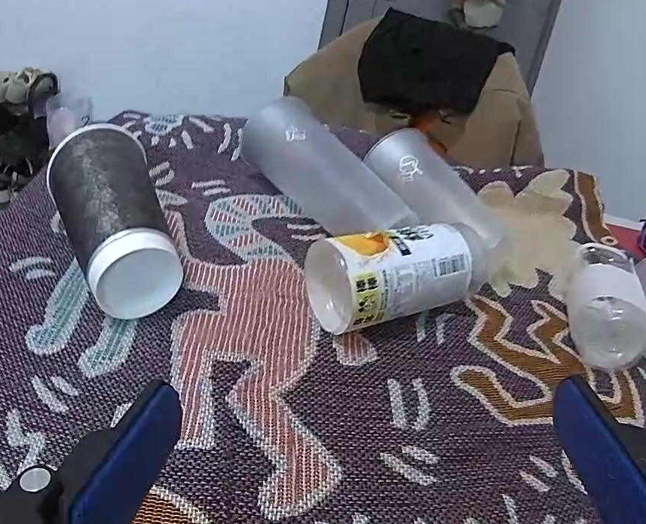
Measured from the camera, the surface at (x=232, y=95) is 168.4 cm away.
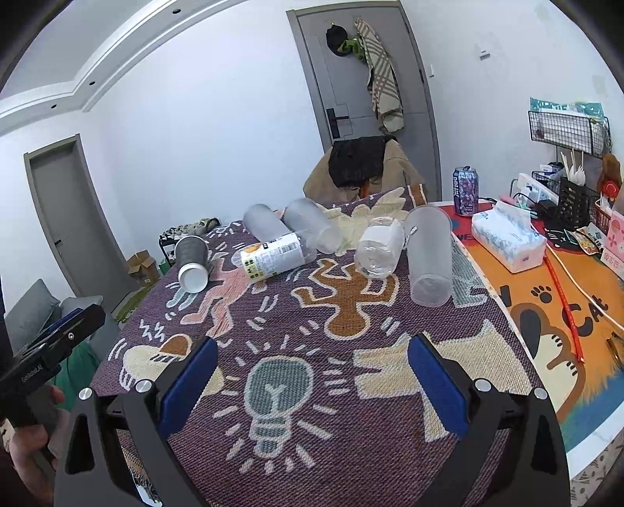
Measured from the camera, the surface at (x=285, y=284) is 41.4 cm away.
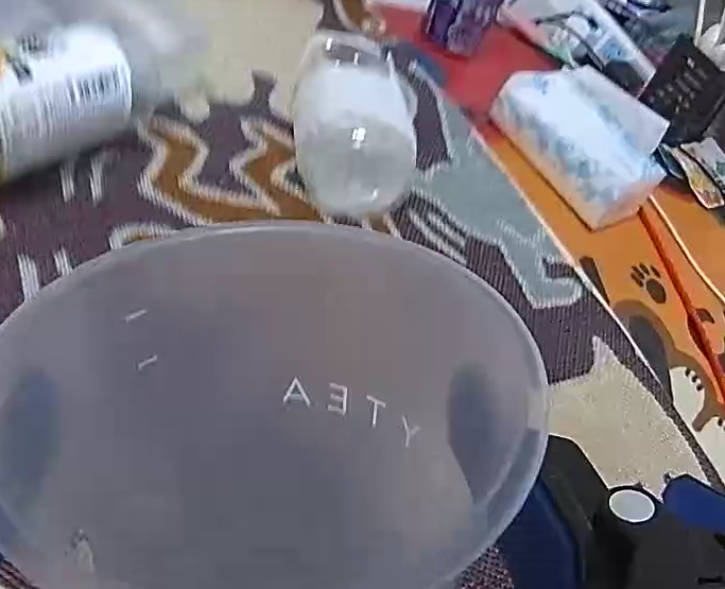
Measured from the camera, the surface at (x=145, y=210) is 31.3 cm away.
